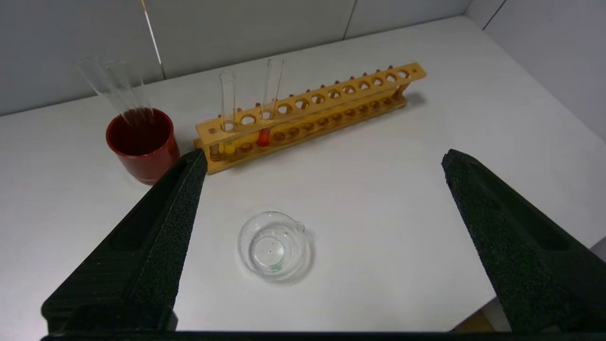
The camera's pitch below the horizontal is 59°.
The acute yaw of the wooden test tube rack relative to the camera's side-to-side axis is 28°.
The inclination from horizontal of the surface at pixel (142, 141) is 70°.
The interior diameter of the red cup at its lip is 0.073 m.
